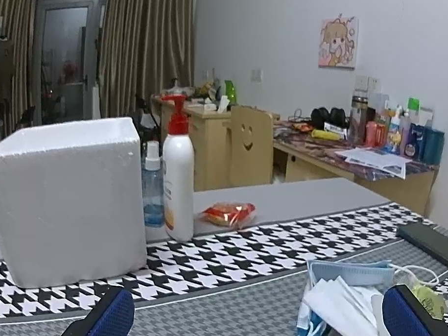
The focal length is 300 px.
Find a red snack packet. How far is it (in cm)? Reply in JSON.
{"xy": [229, 215], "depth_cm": 46.0}
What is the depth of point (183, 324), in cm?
26.9
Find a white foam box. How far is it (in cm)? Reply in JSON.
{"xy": [63, 186], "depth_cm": 24.9}
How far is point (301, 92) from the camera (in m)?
1.857
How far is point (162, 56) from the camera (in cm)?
332.9
